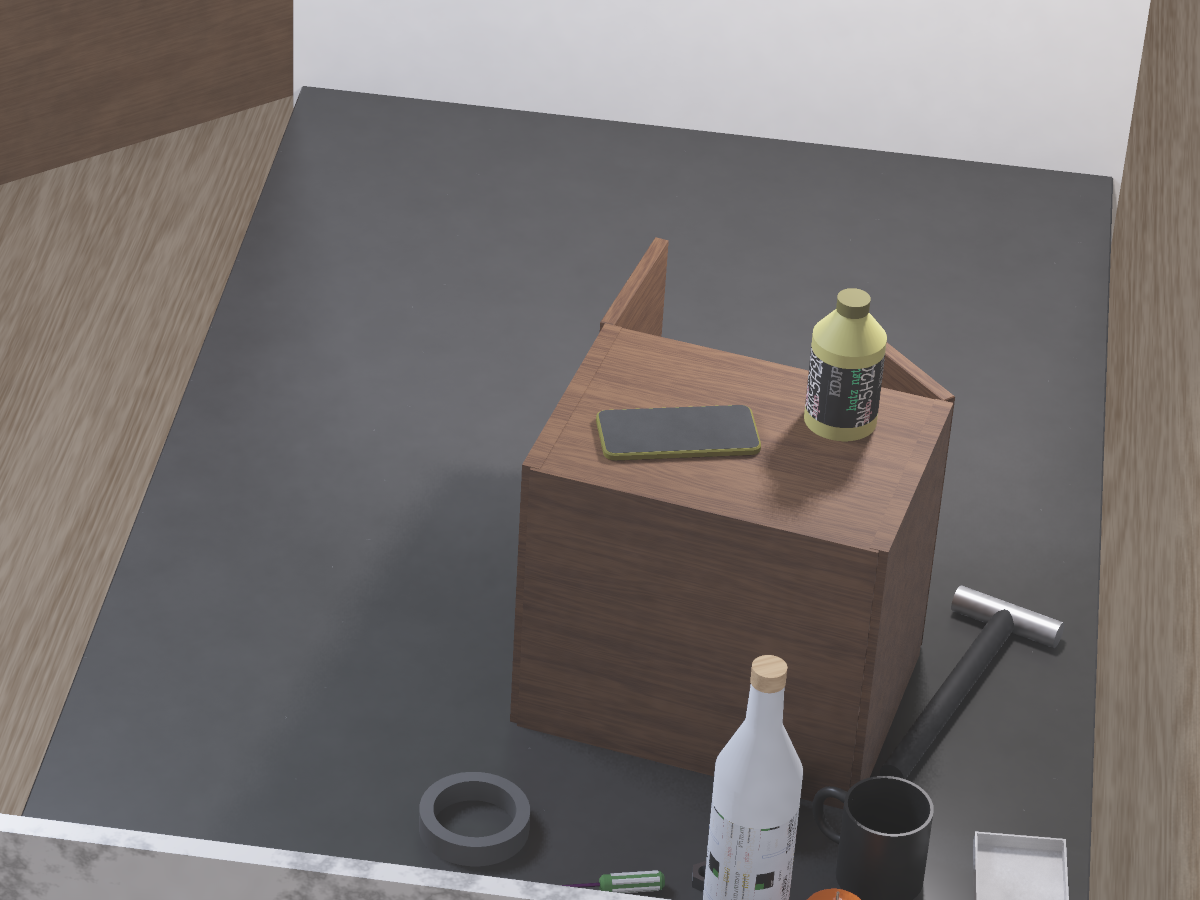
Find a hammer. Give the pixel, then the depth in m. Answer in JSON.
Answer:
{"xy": [969, 668], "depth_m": 3.523}

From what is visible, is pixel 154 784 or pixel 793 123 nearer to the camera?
pixel 154 784

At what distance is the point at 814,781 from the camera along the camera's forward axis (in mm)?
3380

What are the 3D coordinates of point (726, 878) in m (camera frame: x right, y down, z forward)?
(0.111, 0.374, 3.184)

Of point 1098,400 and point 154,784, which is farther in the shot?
point 1098,400

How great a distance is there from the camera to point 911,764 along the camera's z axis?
3.416 m

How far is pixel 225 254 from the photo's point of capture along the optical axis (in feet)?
18.089

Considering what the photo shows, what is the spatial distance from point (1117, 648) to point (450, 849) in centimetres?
177.9

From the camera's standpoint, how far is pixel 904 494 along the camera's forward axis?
3.275m

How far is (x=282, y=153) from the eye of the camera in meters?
4.250

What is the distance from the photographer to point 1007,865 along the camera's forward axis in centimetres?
333.4

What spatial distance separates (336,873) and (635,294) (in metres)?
0.820

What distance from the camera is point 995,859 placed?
3.340m

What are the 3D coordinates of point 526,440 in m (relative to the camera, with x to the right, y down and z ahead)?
(-0.077, -0.010, 3.825)

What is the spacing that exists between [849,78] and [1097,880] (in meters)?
1.046

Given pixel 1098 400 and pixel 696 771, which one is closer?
pixel 696 771

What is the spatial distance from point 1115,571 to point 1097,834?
0.540 metres

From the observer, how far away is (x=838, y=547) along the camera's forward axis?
3.216m
